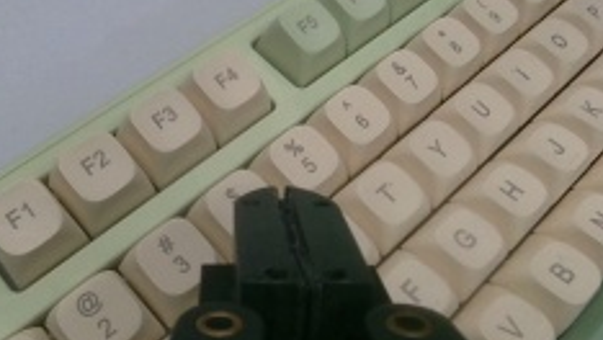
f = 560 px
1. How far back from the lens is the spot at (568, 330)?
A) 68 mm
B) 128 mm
B
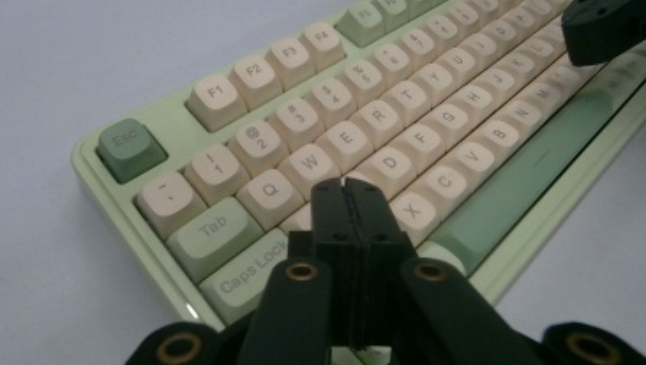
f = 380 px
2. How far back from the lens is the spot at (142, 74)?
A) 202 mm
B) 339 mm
A
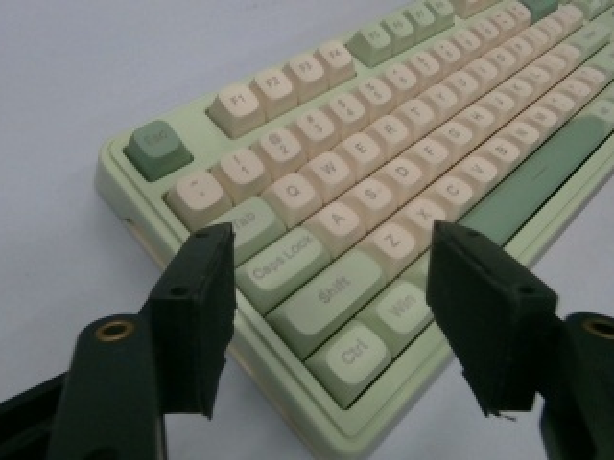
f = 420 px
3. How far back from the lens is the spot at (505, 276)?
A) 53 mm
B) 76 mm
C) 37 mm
B
